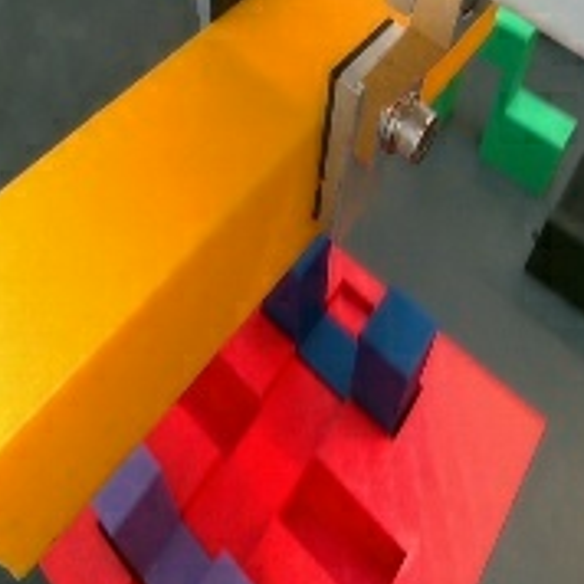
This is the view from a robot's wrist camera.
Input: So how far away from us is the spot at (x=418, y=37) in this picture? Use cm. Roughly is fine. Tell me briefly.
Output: Somewhere near 12 centimeters.
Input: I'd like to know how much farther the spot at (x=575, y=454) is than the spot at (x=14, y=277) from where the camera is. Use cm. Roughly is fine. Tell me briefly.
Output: The gap is 26 centimeters.
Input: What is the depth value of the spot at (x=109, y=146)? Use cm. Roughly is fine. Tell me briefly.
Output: Around 12 centimeters.
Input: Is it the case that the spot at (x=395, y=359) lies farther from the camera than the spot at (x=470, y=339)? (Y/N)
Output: N
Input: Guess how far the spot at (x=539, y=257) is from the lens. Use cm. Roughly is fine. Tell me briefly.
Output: Its depth is about 40 centimeters.
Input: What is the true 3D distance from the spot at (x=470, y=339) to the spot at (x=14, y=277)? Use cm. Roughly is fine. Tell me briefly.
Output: About 35 centimeters.
